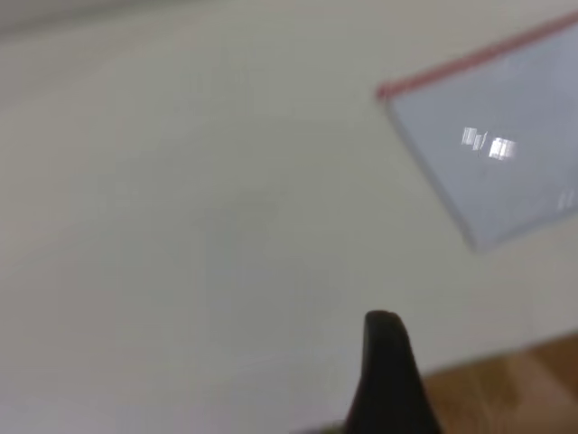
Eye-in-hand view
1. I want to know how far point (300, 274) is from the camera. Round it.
Approx. 58 cm.
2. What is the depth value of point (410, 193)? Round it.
Approx. 62 cm.
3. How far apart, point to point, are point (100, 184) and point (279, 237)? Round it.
Approx. 21 cm.
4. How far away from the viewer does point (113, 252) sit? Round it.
Approx. 60 cm.
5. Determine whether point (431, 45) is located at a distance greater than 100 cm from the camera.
No.
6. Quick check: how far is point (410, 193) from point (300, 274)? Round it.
Approx. 16 cm.
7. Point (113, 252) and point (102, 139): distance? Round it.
Approx. 15 cm.
